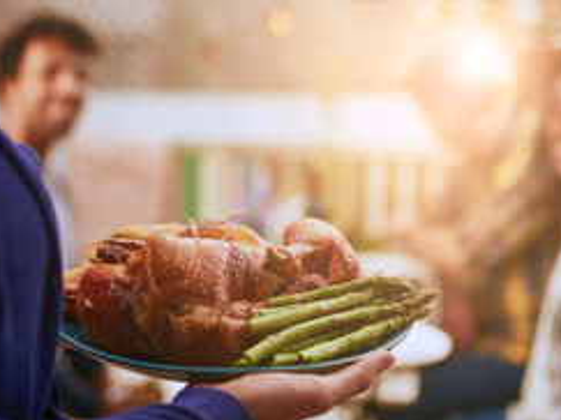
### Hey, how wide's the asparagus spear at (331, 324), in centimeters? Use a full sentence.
The width of the asparagus spear at (331, 324) is 1.0 centimeters.

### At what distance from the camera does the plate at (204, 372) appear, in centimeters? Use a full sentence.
The plate at (204, 372) has a depth from the camera of 90.5 centimeters.

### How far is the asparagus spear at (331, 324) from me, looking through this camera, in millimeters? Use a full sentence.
The distance from the camera to the asparagus spear at (331, 324) is 897 millimeters.

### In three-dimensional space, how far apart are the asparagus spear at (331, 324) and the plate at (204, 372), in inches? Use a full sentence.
The estimated distance from the plate at (204, 372) to the asparagus spear at (331, 324) is 3.8 inches.

